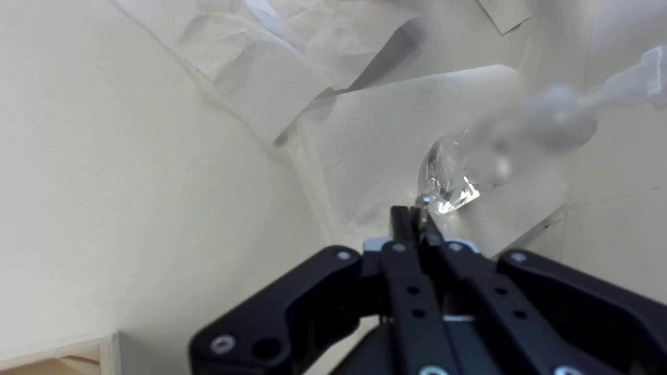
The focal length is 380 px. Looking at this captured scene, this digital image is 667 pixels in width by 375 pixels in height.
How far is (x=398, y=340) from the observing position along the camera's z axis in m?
0.08

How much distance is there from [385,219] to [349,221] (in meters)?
0.03

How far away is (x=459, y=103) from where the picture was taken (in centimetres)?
38.0

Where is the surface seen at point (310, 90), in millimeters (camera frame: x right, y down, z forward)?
(-18, -69, 269)

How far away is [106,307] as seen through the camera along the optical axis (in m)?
0.21

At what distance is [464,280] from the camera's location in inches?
4.11

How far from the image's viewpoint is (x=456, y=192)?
320 mm

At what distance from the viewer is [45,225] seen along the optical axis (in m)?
0.21

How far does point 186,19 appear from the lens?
26.5cm

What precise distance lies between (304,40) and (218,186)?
0.15m

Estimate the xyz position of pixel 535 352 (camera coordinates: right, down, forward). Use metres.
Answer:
(0.039, 0.032, 0.074)

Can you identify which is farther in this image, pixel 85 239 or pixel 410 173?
pixel 410 173

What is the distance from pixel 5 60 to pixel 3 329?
0.500 ft

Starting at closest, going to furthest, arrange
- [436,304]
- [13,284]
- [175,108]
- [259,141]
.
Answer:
[436,304], [13,284], [175,108], [259,141]

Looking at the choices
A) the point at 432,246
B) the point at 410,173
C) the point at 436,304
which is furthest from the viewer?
the point at 410,173

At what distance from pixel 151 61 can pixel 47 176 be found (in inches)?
3.91

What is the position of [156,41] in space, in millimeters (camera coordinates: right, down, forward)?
(-125, -103, 267)

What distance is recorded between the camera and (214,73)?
0.876 feet

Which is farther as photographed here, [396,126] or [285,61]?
[396,126]

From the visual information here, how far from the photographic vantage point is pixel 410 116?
34.5 centimetres

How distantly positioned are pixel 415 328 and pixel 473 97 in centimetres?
35.4

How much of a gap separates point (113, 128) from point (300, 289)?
19.9cm

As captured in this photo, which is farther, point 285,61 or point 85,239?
point 285,61
